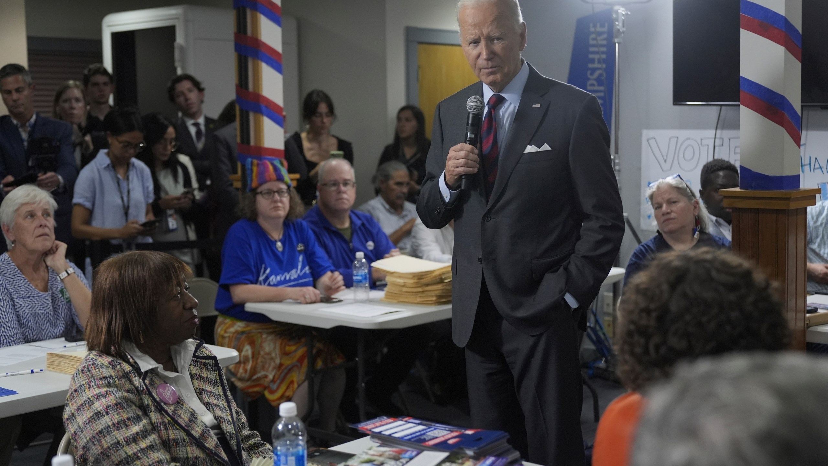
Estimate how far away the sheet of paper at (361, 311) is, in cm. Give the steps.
Edges: (319, 310), (403, 310)
Physical size ≈ 37.5 cm
Size in the image = 403 − 319 = 84 px
Focal length ≈ 820 px
Depth = focal length × physical size ÷ size in the image = 820 × 37.5 ÷ 84 = 366.1 cm
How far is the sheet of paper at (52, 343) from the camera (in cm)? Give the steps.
Edges: (26, 344), (85, 342)
Physical size ≈ 22.1 cm
Size in the image = √((85 − 26)² + (344 − 342)²) = 59 px
Depth = focal length × physical size ÷ size in the image = 820 × 22.1 ÷ 59 = 307.2 cm
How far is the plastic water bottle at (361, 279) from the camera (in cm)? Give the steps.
Edges: (361, 251), (361, 301)
Physical size ≈ 24.8 cm
Size in the image = 301 − 251 = 50 px
Depth = focal length × physical size ÷ size in the image = 820 × 24.8 ÷ 50 = 406.7 cm
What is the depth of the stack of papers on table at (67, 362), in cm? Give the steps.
Edges: (46, 354), (88, 352)
Physical size ≈ 13.8 cm
Size in the image = √((88 − 46)² + (354 − 352)²) = 42 px
Depth = focal length × physical size ÷ size in the image = 820 × 13.8 ÷ 42 = 269.4 cm
